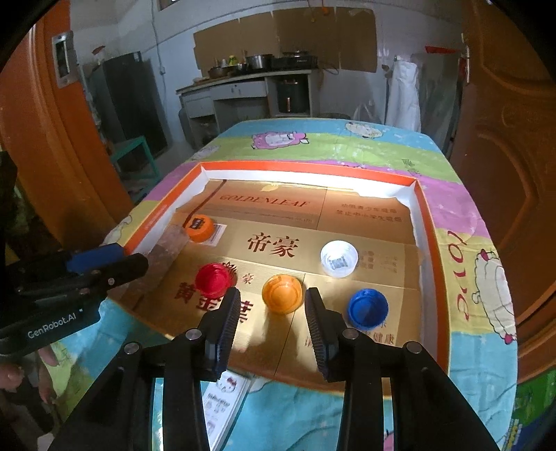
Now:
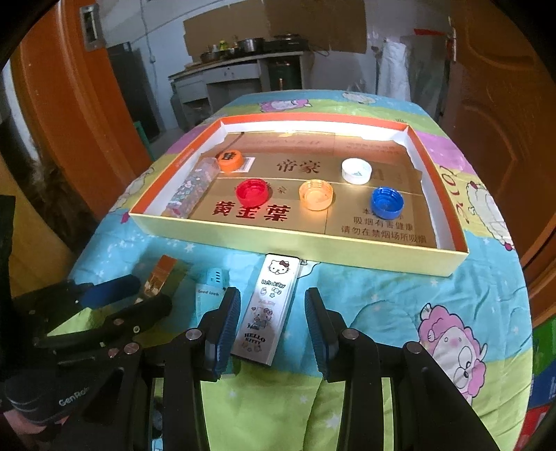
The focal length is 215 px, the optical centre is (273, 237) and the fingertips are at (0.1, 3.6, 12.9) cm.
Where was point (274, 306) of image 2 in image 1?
[217, 421]
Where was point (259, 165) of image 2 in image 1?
[229, 237]
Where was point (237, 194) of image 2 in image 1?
[198, 281]
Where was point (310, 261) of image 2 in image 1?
[262, 378]
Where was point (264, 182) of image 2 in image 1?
[228, 267]
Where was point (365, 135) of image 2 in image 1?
[363, 191]
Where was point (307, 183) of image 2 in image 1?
[275, 276]
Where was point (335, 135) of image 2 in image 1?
[327, 190]
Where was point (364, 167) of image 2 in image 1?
[349, 253]
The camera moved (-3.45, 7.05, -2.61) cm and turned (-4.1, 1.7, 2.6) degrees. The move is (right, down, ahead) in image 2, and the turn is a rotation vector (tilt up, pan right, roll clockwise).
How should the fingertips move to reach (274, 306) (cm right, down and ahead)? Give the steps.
Same point in image 1: (217, 421)
Lens distortion: too large to triangulate
Depth: about 13.0 cm
Right of the camera = (x - centre x) * depth / focal length = (274 - 273) * 13.0 / 215 = 0.1 cm
Down from the camera = (y - centre y) * depth / focal length = (306 - 237) * 13.0 / 215 = 4.2 cm
Offset = (right, down, depth) - fingertips = (0.1, 4.2, 13.0) - (0.1, 3.6, 12.9) = (0.0, 0.6, 0.1) cm
Is that point where the fingertips would close? yes
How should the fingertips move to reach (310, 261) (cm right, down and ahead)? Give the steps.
Same point in image 1: (262, 378)
Lens distortion: too large to triangulate
Depth: about 15.7 cm
Right of the camera = (x - centre x) * depth / focal length = (310 - 273) * 15.7 / 215 = 2.7 cm
Down from the camera = (y - centre y) * depth / focal length = (261 - 237) * 15.7 / 215 = 1.8 cm
Offset = (right, down, depth) - fingertips = (2.7, 1.8, 15.7) - (0.1, 3.6, 12.9) = (2.6, -1.8, 2.8) cm
Is that point where the fingertips would close? no
